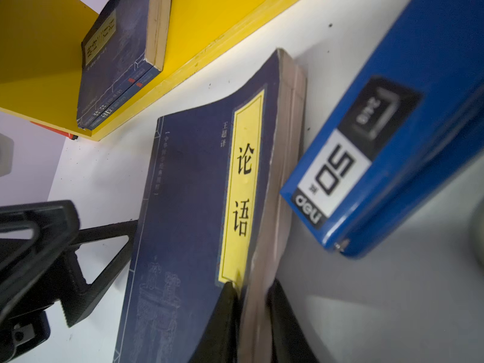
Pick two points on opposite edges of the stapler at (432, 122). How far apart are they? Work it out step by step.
True span ≈ 4.0 cm
Edge pixels: (372, 53), (467, 161)
Span in the image = √((467 - 372)² + (161 - 53)²) = 144 px
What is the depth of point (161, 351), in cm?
11.7
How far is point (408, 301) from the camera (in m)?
0.063
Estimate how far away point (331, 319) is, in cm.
7.5
